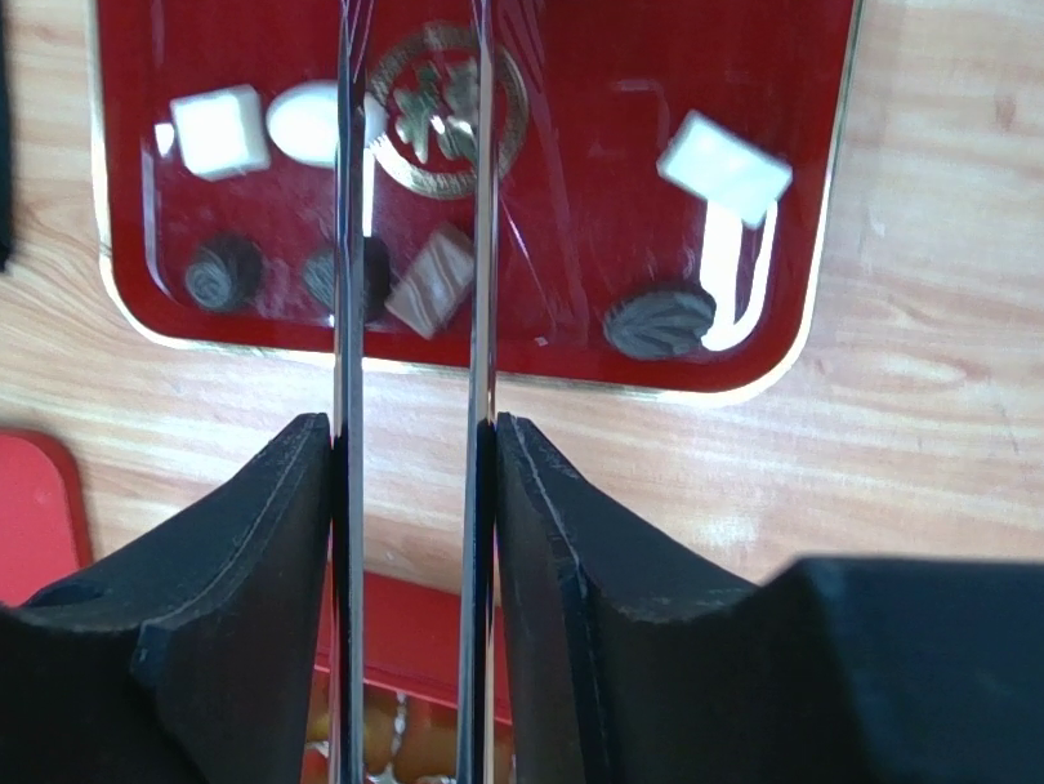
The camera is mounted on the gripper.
Input: In this image, is the dark swirl chocolate at (657, 324) narrower than 0.011 metres? Answer yes or no.
Output: no
Input: Does the white cube at (714, 165) stretch wider than 0.01 metres? Answer yes or no.
Output: yes
Input: If you stretched a string from the glossy dark-red tray at (692, 21) straight to the dark swirl chocolate at (657, 324), how long would it be? Report lengths in metres.
Output: 0.094
Input: What's the span of the white cube at (714, 165) along its longest direction? Report lengths in metres.
Output: 0.038
Input: How long is the dark swirl chocolate at (657, 324) from one end to the other? Report lengths in metres.
Output: 0.035
